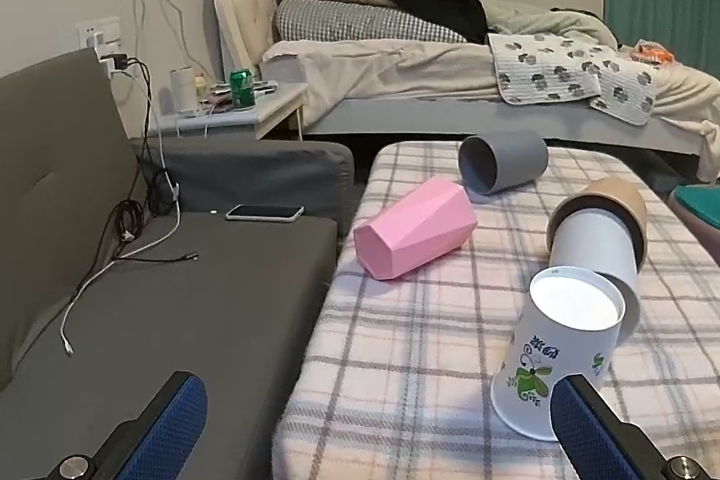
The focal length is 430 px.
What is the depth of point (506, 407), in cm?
22.7
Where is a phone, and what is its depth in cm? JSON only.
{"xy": [264, 212], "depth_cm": 92.2}
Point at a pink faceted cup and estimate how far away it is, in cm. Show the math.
Pixel: (414, 236)
Edges: (357, 260), (469, 199)
Span in pixels = sqrt((469 - 357)**2 + (260 - 199)**2) = 128 px
Physical span ~ 11.0 cm
Distance = focal length * physical span / span in pixels = 430 * 11.0 / 128 = 37.0 cm
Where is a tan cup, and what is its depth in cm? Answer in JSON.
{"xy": [620, 198], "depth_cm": 30.0}
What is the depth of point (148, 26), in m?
1.04
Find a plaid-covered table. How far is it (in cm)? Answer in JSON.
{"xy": [449, 448], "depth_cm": 22.1}
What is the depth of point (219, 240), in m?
0.83
